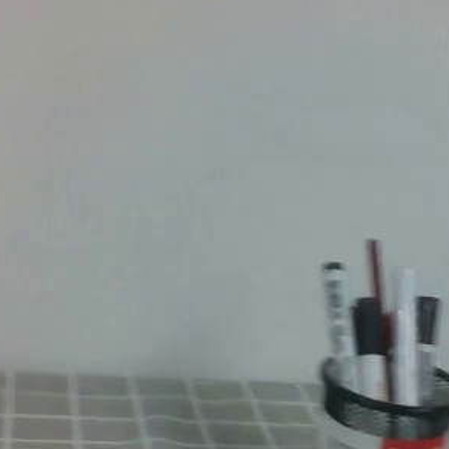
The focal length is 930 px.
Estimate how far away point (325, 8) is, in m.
0.688
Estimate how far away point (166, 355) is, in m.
0.771
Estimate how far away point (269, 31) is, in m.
0.687
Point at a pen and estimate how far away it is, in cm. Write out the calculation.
Pixel: (334, 274)
Endpoints: (333, 264), (349, 389)
Apparent span = √((349 − 333)² + (389 − 264)²) = 126 px
Actual span ≈ 7.8 cm
Depth = focal length × actual span ÷ apparent span = 930 × 7.8 ÷ 126 = 57.6 cm
